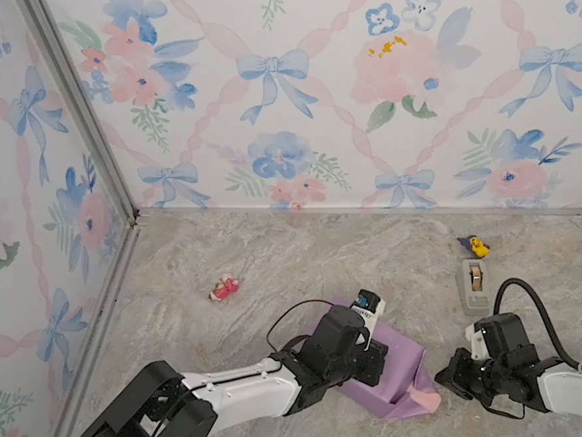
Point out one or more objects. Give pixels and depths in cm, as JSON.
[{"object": "yellow purple toy figure", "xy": [479, 249], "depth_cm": 114.5}, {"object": "red pink toy figure", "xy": [228, 285], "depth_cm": 106.6}]
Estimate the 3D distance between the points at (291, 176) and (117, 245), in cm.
47.0
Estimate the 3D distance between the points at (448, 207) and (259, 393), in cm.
86.9
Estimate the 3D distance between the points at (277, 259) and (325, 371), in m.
0.492
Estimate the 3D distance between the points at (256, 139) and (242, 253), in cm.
26.4
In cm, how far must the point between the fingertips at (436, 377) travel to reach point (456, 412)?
7.2
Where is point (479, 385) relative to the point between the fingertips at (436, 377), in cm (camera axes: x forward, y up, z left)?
-12.1, 1.4, -4.6
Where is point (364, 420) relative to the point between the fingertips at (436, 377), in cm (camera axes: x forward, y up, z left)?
-4.2, -6.9, 14.2
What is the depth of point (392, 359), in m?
0.903
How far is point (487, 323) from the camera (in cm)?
78.2
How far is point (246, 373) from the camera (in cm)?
58.6
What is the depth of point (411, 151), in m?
1.162
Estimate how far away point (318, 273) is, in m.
1.126
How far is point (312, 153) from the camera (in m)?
1.163
